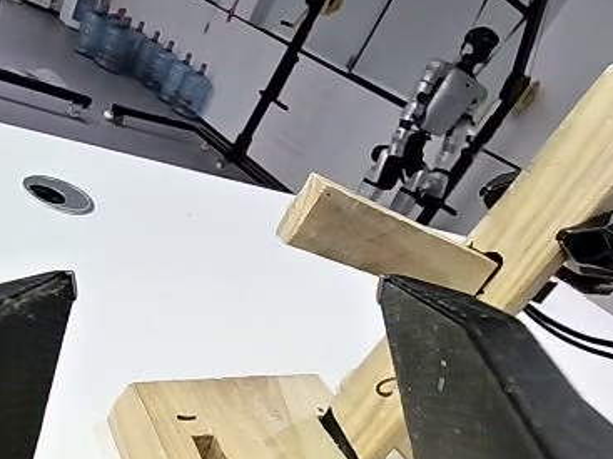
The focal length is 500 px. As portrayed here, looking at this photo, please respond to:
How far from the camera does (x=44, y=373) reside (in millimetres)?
79

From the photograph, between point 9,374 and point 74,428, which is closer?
point 9,374

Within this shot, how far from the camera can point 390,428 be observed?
0.26 m

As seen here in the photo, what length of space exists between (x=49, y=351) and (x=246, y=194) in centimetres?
61.3

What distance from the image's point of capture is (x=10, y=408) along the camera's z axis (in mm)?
67

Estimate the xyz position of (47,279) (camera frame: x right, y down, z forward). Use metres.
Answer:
(-0.045, 0.009, 0.084)

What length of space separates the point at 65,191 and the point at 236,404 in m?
0.27

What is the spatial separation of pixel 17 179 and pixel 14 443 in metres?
0.38

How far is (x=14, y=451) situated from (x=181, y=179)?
0.55 meters

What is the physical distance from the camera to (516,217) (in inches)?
10.03

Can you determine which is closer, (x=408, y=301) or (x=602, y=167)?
(x=408, y=301)

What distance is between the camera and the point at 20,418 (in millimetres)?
70

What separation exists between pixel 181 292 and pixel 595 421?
34.4cm

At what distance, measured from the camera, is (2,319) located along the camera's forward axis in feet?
0.22

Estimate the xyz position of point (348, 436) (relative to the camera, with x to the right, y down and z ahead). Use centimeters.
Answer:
(2.1, 10.9, 26.9)

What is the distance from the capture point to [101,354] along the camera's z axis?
275mm

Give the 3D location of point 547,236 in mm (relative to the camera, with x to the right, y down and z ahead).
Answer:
(107, 3, 247)

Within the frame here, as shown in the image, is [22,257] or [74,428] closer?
[74,428]

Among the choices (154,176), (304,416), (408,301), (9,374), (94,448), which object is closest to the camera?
(9,374)

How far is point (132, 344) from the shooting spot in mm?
298

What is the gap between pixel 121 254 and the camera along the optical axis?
14.98 inches

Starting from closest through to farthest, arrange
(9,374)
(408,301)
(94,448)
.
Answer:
(9,374) → (408,301) → (94,448)

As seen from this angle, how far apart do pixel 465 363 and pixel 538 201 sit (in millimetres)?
201
